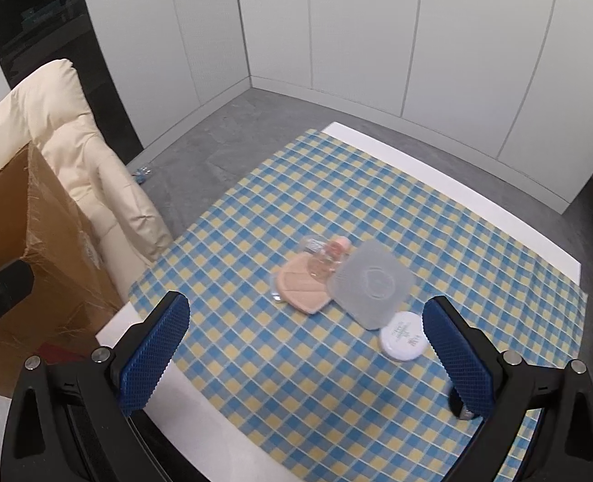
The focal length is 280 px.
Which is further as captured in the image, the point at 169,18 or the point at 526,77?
the point at 169,18

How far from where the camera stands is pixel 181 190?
41.96 inches

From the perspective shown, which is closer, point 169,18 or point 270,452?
point 270,452

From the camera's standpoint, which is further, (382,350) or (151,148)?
(151,148)

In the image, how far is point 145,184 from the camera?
110.7 cm

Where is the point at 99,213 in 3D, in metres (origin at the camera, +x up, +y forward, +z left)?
(0.045, 0.469, 0.403)

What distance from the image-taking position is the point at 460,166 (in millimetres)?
1047

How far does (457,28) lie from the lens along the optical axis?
25.19 inches

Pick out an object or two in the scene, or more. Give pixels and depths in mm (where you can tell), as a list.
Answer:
- box [29, 247]
- white round compact [404, 341]: 273 mm
- translucent square lid [369, 284]: 288 mm
- pink cap [342, 242]: 319 mm
- checked tablecloth [303, 384]: 273 mm

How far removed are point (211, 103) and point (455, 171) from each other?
1.244 m

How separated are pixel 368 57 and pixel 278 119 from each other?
525 mm

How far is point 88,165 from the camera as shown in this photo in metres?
0.428

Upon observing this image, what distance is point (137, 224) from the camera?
348 mm

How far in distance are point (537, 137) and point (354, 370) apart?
43.76 inches

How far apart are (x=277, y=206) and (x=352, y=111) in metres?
1.050

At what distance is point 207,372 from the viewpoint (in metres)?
0.282

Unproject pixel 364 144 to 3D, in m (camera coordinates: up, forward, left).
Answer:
(0.168, 0.462, -0.119)

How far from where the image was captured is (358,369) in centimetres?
27.7
